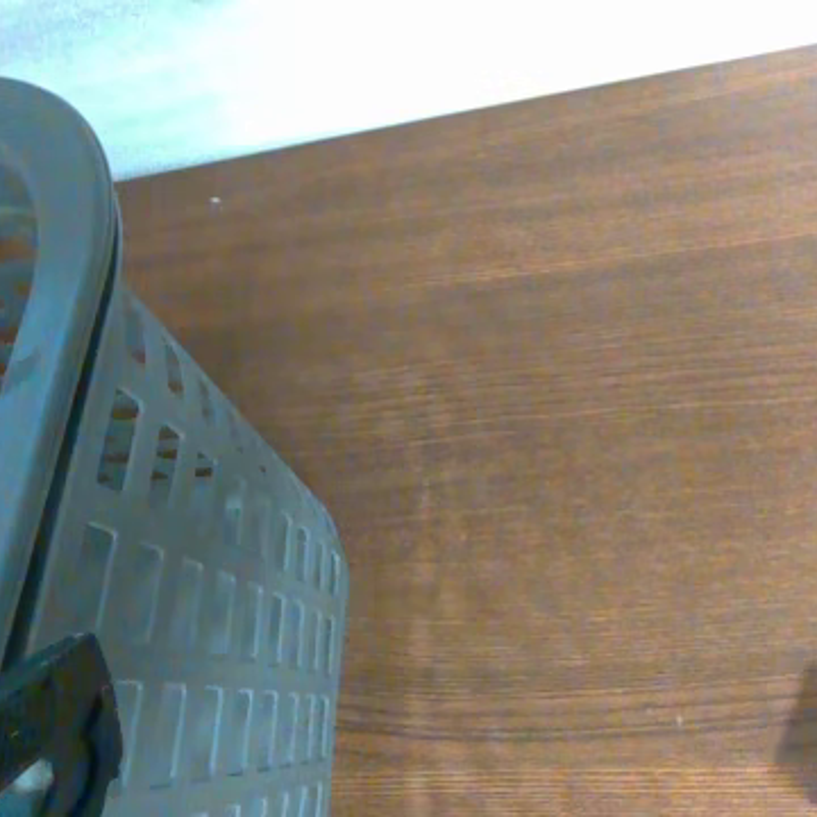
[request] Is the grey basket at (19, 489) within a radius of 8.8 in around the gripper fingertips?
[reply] yes
